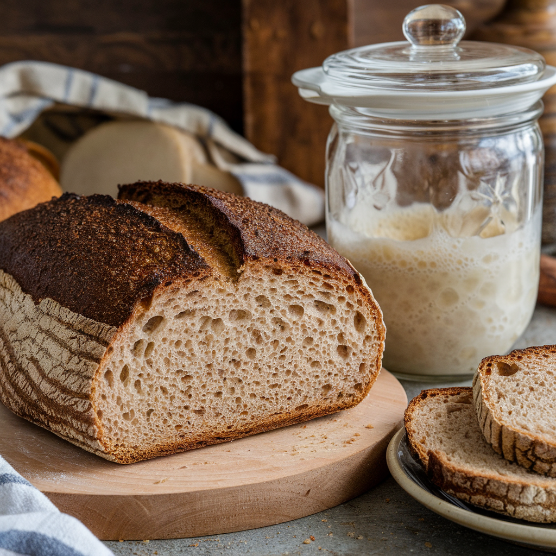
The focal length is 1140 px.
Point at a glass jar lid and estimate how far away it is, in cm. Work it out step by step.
Pixel: (434, 57)
Edge pixels: (322, 64), (541, 57)
Apparent size = √((541 - 322)² + (64 - 57)²) = 219 px
Physical size ≈ 10.5 cm
Depth = focal length × physical size / apparent size = 1140 × 10.5 / 219 = 54.7 cm
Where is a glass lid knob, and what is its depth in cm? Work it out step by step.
Pixel: (434, 26)
Edge pixels: (403, 26), (465, 25)
Apparent size = √((465 - 403)² + (26 - 25)²) = 62 px
Physical size ≈ 3.0 cm
Depth = focal length × physical size / apparent size = 1140 × 3.0 / 62 = 55.2 cm
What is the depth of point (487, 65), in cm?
53.6
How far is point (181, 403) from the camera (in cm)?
49.9
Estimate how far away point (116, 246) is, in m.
0.506
